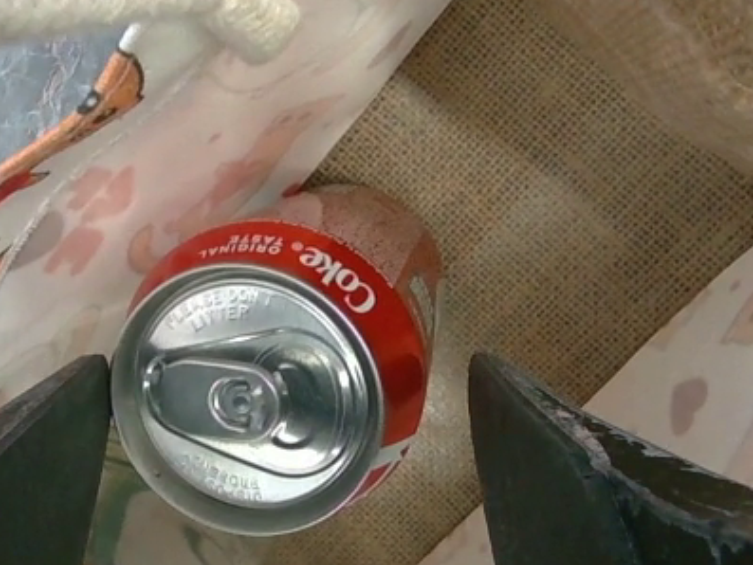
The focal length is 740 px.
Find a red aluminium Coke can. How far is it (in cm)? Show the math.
Location: (275, 347)
Edges: (119, 337), (428, 376)
Apparent size = sqrt((428 - 119)**2 + (376 - 337)**2) = 311 px
True size ~ 6.1 cm
Depth = focal length * true size / apparent size = 740 * 6.1 / 311 = 14.5 cm
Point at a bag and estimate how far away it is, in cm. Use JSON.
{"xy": [638, 19], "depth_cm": 11.0}
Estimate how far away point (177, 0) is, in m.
0.081
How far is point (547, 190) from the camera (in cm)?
22.7
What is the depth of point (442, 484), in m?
0.253
